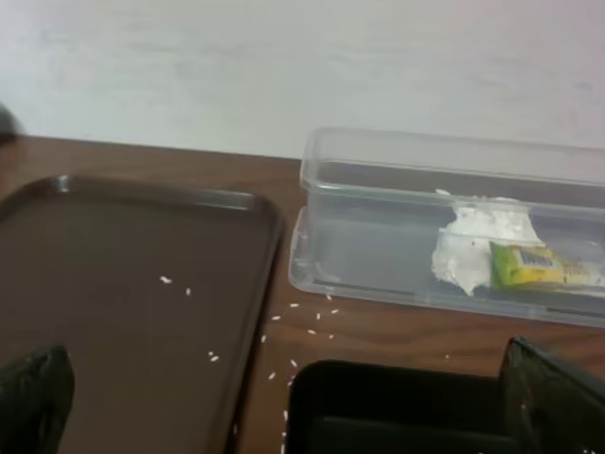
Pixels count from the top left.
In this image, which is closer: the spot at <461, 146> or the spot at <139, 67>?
The spot at <461, 146>
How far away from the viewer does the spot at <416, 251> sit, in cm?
37.6 cm
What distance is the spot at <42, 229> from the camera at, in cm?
42.4 cm
